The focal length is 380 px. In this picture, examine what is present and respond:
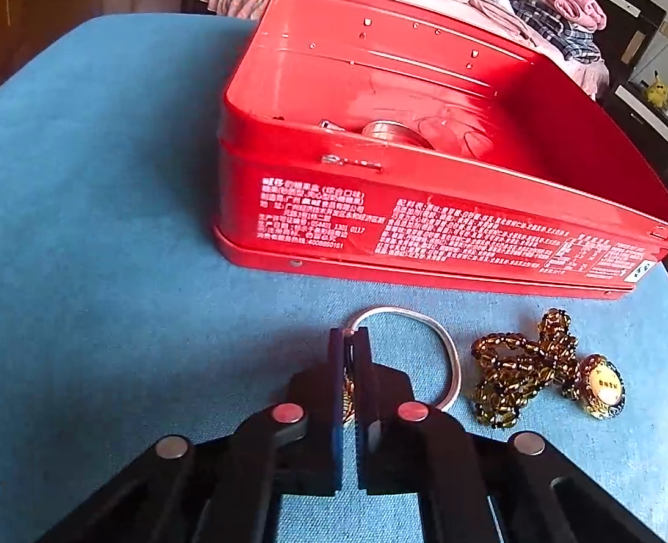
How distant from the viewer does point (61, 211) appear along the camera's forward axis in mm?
139

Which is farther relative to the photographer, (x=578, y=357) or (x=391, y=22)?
(x=391, y=22)

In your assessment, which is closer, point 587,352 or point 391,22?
point 587,352

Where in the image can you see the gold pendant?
(347,400)

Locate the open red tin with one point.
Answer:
(444, 168)

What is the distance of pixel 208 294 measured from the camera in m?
0.136

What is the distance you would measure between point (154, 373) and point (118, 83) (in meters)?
0.206

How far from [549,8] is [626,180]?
164.0 centimetres

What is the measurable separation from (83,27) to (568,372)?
47.1 centimetres

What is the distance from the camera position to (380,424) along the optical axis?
0.259 ft

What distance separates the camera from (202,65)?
235 millimetres

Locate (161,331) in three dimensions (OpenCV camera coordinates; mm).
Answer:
(-61, 22, 123)

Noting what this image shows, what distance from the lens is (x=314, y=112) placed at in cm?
23.2

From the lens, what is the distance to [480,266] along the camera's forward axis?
150 mm

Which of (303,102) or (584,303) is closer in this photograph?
(584,303)

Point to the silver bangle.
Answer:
[432, 346]

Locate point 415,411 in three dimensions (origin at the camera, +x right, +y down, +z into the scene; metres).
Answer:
(0.018, 0.032, 0.079)

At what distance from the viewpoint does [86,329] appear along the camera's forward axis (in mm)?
115

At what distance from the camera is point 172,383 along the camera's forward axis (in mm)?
114

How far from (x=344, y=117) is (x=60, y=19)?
2.539 meters
